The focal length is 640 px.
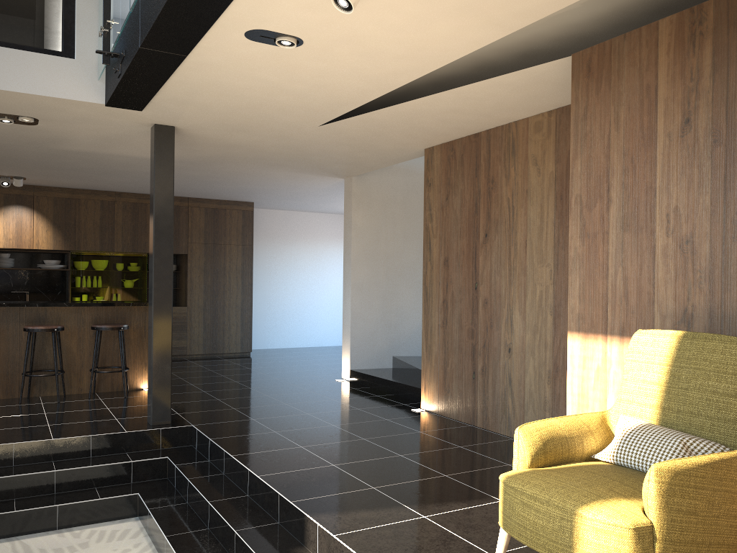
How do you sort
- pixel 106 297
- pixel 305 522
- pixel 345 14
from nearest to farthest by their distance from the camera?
1. pixel 345 14
2. pixel 305 522
3. pixel 106 297

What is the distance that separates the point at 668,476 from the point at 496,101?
10.9 feet

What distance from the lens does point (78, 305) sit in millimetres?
7075

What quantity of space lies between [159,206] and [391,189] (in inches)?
145

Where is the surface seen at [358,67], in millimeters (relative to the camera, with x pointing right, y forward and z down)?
(-63, 4125, -1408)

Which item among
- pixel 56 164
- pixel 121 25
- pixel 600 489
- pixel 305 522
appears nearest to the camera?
pixel 600 489

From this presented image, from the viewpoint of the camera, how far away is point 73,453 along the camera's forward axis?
525cm

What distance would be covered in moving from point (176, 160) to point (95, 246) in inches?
132

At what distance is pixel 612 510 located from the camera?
230 centimetres

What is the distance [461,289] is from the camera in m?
6.04

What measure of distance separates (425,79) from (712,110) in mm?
2716

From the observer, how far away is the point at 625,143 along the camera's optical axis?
3.50 m

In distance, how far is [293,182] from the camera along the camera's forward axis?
8.95 m

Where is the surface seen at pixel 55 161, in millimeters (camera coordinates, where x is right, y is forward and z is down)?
(-3722, 7596, -1470)

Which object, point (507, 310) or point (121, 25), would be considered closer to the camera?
point (121, 25)

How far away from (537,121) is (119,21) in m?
3.20

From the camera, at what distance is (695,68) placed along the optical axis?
10.3ft

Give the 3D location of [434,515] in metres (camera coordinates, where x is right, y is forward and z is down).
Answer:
(0.37, 3.59, 1.29)

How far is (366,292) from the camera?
334 inches

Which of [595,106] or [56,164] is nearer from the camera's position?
[595,106]

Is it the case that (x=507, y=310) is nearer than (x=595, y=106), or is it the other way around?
(x=595, y=106)

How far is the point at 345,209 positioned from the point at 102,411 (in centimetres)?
396

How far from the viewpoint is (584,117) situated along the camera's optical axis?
3749 mm
